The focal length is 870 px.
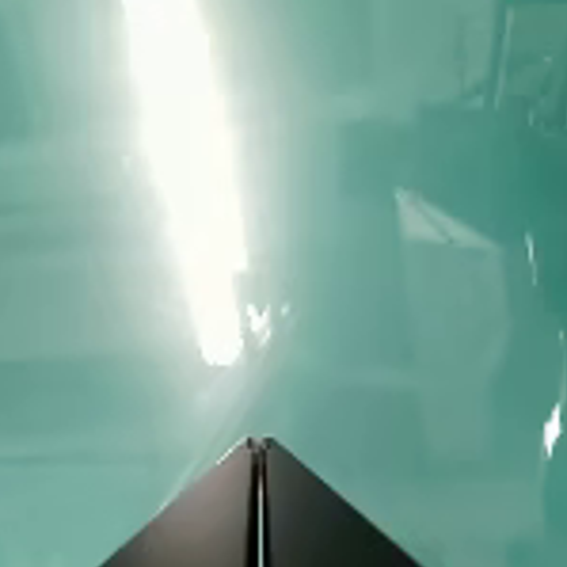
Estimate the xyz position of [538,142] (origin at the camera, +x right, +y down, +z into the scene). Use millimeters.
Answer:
(74, -41, 264)

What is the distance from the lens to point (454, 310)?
28.5 cm

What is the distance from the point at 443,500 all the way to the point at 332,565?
0.185 meters

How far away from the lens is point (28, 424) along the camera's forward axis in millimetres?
333

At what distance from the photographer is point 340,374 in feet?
0.985

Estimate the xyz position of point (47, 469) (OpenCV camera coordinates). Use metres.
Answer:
(-0.094, 0.074, 0.338)

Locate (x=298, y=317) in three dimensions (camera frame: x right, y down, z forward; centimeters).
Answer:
(0.5, 1.2, 29.6)

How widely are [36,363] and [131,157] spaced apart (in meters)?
0.090

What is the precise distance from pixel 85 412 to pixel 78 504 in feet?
0.139

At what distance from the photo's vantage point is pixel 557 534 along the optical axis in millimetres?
303

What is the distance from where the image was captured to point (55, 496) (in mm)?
341

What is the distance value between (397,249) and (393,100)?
1.82 inches

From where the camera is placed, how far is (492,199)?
0.272 metres

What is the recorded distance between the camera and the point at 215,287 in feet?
0.979

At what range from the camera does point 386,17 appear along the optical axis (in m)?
0.260

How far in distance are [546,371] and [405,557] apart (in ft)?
0.543

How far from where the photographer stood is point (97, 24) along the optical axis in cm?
27.6

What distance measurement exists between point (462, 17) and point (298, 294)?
0.099 m
